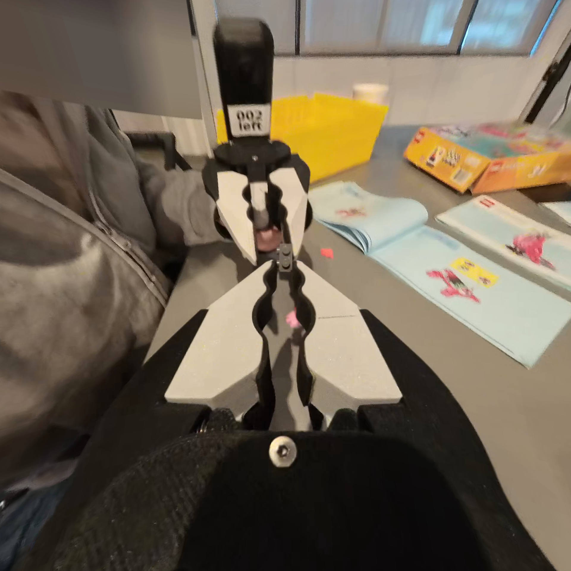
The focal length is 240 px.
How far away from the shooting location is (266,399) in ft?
0.66

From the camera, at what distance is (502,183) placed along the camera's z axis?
1.427 feet

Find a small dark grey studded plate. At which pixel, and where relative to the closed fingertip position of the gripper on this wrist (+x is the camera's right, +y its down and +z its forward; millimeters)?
(285, 261), offset (0, 0, -14)

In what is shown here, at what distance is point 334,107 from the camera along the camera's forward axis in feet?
1.87

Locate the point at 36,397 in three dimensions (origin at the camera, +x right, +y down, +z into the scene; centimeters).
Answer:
(-16.6, 7.5, 16.0)

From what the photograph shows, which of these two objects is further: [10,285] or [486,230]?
[486,230]

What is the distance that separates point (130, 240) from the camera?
0.24m

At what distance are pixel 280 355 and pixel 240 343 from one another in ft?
0.51

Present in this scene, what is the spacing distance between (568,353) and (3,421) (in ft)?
1.47

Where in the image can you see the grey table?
[463, 401]

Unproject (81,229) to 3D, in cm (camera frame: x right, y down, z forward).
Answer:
(-16.3, -4.5, 19.1)

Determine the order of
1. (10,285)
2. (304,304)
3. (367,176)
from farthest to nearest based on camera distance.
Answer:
(367,176), (10,285), (304,304)

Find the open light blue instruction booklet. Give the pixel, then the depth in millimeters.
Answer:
(457, 278), 296 millimeters

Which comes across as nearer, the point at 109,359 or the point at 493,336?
the point at 109,359

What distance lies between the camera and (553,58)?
2.30 meters

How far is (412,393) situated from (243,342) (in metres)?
0.05

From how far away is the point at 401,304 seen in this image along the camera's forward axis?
0.883 ft

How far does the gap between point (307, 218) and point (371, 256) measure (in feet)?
0.34

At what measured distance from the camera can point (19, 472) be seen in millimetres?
185

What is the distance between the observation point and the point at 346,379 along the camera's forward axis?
2.71 inches

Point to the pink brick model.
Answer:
[293, 318]
